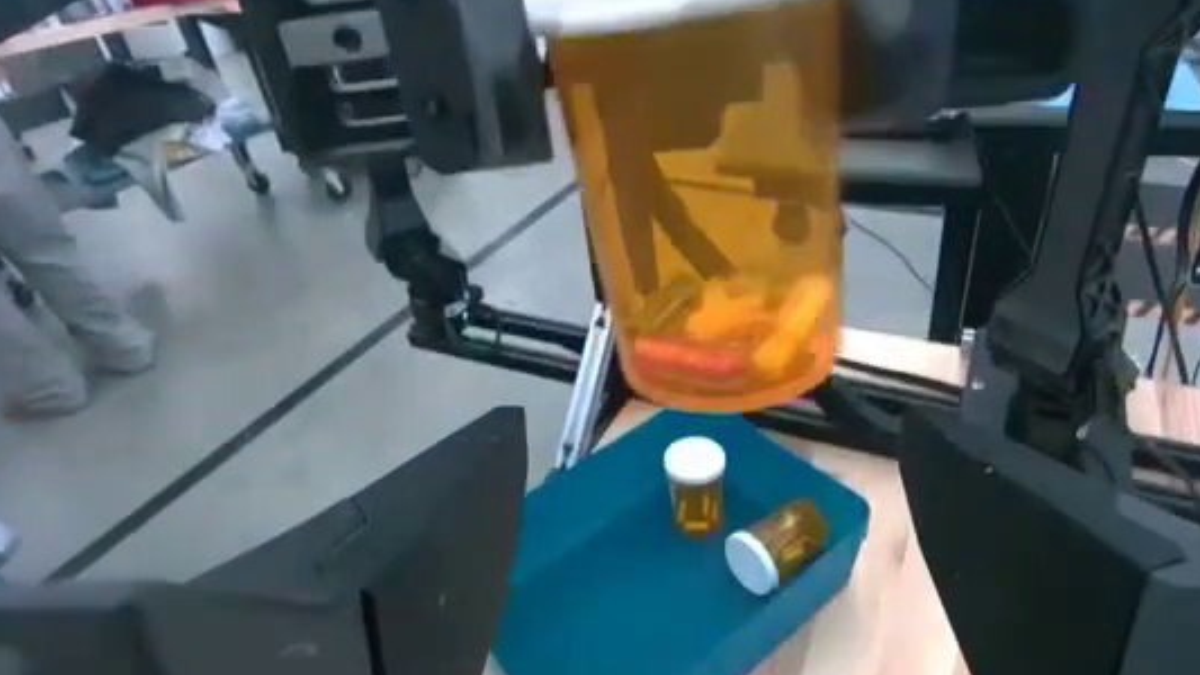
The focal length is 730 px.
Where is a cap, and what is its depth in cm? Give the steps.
Position in the image: (692, 455)
Opposite edges: (665, 461), (723, 461)
Apparent size = 723 - 665 = 58 px
Real size ≈ 4.4 cm
Depth = focal length · real size / apparent size = 730 · 4.4 / 58 = 55.4 cm
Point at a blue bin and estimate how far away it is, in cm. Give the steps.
Position in the image: (638, 633)
Opposite edges: (574, 471), (754, 667)
Apparent size = √((754 - 574)² + (667 - 471)²) = 266 px
Real size ≈ 18.9 cm
Depth = focal length · real size / apparent size = 730 · 18.9 / 266 = 51.9 cm
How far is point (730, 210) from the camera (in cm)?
9.9
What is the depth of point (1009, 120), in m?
0.922
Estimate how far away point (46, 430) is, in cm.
220.1
